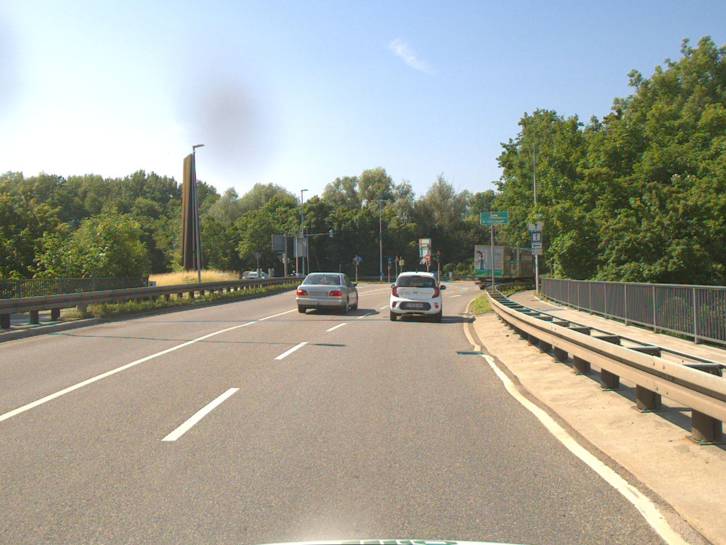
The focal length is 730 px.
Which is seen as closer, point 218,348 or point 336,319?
point 218,348

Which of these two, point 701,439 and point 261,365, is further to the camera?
point 261,365

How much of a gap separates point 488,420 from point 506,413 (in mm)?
395

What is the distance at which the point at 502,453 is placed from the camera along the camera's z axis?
630cm

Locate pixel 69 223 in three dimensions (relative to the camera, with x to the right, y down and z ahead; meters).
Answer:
(-13.87, -2.20, 34.56)

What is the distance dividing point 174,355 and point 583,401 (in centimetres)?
736

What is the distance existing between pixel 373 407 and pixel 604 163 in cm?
3326

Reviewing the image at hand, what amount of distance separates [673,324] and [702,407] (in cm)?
945

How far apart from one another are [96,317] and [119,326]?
203 centimetres

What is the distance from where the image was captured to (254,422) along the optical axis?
7320mm

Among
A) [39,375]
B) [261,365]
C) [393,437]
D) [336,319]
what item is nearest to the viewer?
[393,437]

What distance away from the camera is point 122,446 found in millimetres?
6222

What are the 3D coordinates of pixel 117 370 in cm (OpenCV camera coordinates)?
(-364, 138, 1086)

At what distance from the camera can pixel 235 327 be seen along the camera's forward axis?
61.4 feet

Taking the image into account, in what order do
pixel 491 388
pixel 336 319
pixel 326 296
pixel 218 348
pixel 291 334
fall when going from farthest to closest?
pixel 326 296 → pixel 336 319 → pixel 291 334 → pixel 218 348 → pixel 491 388

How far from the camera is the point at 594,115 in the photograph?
164 feet

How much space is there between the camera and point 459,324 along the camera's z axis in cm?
2099

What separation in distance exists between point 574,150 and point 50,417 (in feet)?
124

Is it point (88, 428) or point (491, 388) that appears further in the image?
point (491, 388)

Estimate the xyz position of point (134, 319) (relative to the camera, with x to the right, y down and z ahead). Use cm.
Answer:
(-669, 131, 2148)

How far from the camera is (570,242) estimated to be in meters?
34.4

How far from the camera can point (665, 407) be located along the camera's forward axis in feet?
24.1

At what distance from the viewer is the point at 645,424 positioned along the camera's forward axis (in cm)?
679
